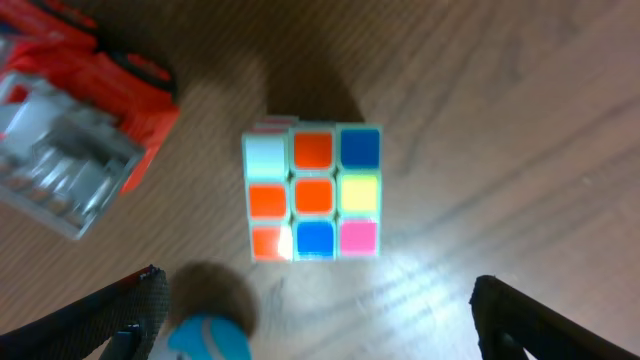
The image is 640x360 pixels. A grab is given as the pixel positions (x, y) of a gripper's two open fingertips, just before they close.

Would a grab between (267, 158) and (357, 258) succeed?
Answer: No

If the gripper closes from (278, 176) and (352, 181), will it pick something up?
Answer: No

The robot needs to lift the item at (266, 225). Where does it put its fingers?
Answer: [[237, 180], [393, 176]]

